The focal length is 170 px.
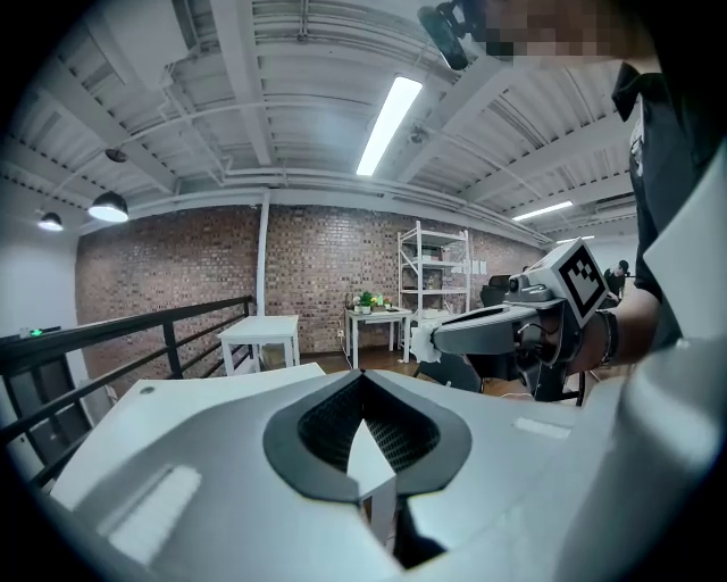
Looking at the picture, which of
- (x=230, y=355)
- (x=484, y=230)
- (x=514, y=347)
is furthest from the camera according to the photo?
(x=484, y=230)

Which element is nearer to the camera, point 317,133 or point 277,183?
point 317,133

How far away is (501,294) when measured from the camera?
6.756 ft

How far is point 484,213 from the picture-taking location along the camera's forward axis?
10.106ft

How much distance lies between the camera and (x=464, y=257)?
3.349 m

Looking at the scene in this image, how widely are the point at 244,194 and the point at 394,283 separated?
2837 millimetres

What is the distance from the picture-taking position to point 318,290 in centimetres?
254.5

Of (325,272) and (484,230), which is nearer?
(325,272)

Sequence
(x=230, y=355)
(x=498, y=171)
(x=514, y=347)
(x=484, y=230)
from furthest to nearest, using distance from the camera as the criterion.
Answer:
(x=484, y=230), (x=498, y=171), (x=230, y=355), (x=514, y=347)

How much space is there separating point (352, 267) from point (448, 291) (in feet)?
4.955

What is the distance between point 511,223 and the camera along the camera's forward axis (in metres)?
3.385

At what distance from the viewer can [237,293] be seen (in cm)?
219.4

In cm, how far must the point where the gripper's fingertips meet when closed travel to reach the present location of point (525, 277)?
18.9

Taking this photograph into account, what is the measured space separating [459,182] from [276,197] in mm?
3231

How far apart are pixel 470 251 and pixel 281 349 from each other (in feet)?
13.156

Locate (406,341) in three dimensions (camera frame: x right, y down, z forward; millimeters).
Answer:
(563, 752, 2341)

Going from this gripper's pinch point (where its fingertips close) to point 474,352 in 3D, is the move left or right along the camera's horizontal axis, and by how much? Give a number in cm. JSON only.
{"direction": "right", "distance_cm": 8.8}

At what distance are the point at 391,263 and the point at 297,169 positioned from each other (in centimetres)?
198.8

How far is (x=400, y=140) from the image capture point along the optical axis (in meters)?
1.838

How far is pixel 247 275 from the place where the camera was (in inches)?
88.12

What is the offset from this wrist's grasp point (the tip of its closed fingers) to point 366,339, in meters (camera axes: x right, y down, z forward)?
(-0.008, 0.790, 2.673)

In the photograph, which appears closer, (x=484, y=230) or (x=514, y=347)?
(x=514, y=347)

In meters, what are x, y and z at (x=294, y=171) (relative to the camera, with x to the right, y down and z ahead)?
(-0.923, -1.520, 1.870)

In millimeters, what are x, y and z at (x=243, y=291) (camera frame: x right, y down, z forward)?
(-1810, 43, 2222)

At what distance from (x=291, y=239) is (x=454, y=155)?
279.1cm

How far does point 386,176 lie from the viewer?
2583 millimetres

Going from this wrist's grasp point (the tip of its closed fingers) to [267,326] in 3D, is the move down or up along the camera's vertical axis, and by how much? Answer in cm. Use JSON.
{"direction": "down", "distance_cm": 29.1}
